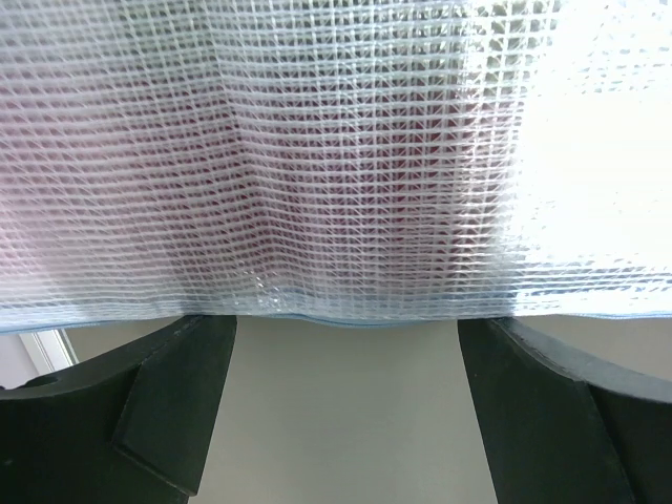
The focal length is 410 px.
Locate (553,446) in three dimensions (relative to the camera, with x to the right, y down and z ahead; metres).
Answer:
(0.041, 0.038, 0.079)

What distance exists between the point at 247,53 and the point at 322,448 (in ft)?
0.542

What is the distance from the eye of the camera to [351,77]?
0.076 meters

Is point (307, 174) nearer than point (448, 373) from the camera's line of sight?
Yes

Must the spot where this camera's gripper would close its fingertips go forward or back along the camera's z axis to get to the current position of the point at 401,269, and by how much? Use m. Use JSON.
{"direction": "back", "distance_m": 0.050}

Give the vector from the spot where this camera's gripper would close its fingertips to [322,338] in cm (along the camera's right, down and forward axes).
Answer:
(-0.8, 1.3, 0.6)

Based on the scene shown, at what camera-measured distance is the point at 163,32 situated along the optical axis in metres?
0.077

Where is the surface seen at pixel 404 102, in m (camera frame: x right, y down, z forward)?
(0.012, -0.029, 0.078)

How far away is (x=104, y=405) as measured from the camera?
0.235 feet

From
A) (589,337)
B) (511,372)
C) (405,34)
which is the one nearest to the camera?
(405,34)

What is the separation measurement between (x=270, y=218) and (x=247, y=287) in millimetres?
22

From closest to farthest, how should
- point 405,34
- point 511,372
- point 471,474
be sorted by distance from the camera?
point 405,34 → point 511,372 → point 471,474

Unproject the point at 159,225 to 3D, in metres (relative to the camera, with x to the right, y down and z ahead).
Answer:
(-0.043, -0.007, 0.097)

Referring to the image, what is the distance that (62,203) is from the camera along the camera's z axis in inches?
3.67

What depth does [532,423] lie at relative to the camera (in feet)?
0.289

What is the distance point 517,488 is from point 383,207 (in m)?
0.074

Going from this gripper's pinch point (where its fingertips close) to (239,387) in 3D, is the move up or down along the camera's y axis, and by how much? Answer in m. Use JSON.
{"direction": "down", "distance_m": 0.036}

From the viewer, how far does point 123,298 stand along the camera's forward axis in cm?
10.9

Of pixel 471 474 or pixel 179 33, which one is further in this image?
pixel 471 474

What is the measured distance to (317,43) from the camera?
0.242 ft

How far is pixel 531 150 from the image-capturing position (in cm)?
8.4

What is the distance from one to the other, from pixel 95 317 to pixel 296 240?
0.210 ft

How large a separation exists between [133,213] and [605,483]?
0.350ft

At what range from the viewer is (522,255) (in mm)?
98

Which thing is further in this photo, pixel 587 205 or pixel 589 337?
pixel 589 337

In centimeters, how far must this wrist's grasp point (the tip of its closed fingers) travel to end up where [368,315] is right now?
4.3

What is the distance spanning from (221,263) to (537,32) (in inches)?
3.28
